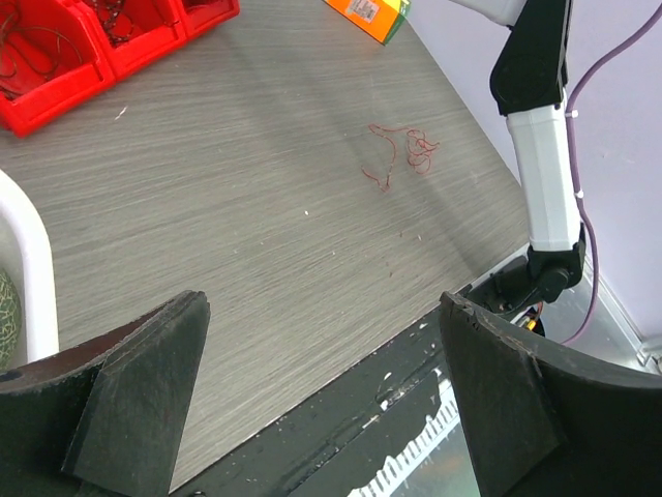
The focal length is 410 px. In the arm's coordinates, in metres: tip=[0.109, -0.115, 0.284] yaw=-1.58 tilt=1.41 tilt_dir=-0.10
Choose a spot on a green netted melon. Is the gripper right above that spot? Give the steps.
Green netted melon: at (10, 299)
Going straight down, the gripper lands at: (183, 403)
Error right in the image: about -0.129 m
Error up in the image: about 0.042 m
Image right, in the arm's axes = (cos(yaw), sin(yaw)) = (cos(-1.58), sin(-1.58)) = (-0.009, -1.000)
Image up, in the arm's axes = (-sin(yaw), cos(yaw)) = (1.000, -0.009)
Move = error right * image right + error up * image up = -0.129 * (-0.009, -1.000) + 0.042 * (1.000, -0.009) = (0.043, 0.129) m
Target = tip + move = (0.109, -0.115) + (0.043, 0.129) = (0.152, 0.014) m
Distance to move = sqrt(0.043^2 + 0.129^2) = 0.136 m
Lined up (within 0.02 m)? 0.136 >= 0.02, so no
